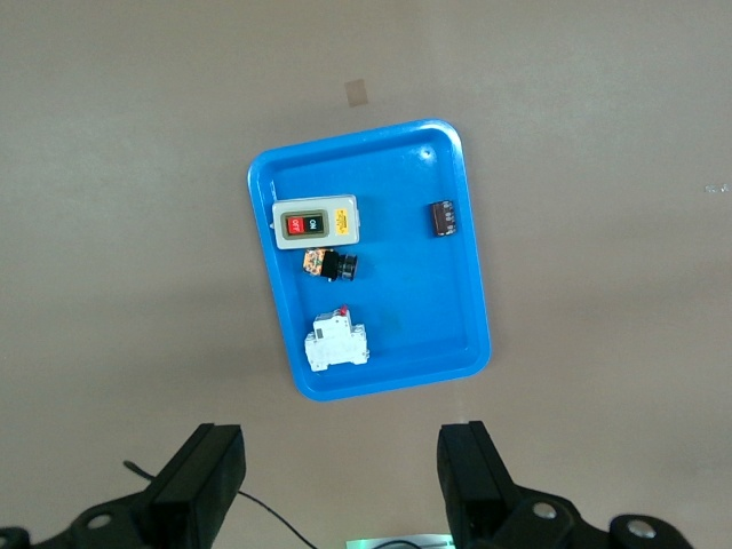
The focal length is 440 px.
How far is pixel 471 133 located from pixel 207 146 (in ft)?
1.093

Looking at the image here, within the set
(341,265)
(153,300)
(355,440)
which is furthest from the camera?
(355,440)

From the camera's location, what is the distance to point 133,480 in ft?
2.151

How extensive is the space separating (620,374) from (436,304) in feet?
0.923

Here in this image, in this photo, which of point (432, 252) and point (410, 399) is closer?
point (432, 252)

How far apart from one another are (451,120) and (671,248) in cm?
33.9

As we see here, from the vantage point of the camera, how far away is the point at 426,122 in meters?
0.528

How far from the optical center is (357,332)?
576 millimetres

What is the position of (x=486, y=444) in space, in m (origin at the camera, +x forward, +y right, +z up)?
(0.164, 0.043, -0.061)

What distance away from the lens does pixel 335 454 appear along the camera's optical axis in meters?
0.645

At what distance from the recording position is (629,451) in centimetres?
64.2

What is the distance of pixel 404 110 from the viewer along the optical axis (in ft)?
1.800

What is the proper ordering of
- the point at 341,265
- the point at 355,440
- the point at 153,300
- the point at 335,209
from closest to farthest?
the point at 335,209
the point at 341,265
the point at 153,300
the point at 355,440

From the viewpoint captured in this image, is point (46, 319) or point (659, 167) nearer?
point (659, 167)

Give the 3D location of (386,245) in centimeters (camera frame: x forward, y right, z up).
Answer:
(58.2, 2.1, 4.5)

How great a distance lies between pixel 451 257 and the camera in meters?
0.584

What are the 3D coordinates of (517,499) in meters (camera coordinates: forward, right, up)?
(0.132, 0.045, -0.066)

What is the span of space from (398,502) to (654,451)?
38.3 cm

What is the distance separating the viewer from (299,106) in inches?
21.58

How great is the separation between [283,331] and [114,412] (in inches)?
11.36

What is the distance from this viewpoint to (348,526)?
0.669 m

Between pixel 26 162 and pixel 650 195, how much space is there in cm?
80.3

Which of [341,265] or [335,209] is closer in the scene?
[335,209]
